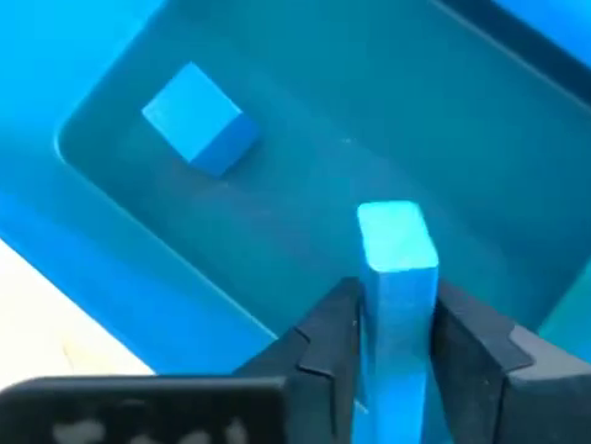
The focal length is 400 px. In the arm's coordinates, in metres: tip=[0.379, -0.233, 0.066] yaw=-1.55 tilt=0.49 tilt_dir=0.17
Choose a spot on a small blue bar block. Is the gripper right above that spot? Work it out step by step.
Small blue bar block: at (395, 265)
Going straight down, the gripper lands at: (394, 291)
Offset right in the image: about 0.000 m
Offset up in the image: about 0.007 m
Image right, in the arm's axes = (cos(yaw), sin(yaw)) = (cos(-1.55), sin(-1.55)) = (0.021, -1.000)
Image up, in the arm's axes = (-sin(yaw), cos(yaw)) = (1.000, 0.021)
Move = offset right * image right + offset up * image up = 0.000 * (0.021, -1.000) + 0.007 * (1.000, 0.021) = (0.007, 0.000) m
Goal = tip + move = (0.379, -0.233) + (0.007, 0.000) = (0.386, -0.233) m
Length of the move = sqrt(0.007^2 + 0.000^2) = 0.007 m
Lined up (within 0.02 m)? 0.007 < 0.02, so yes
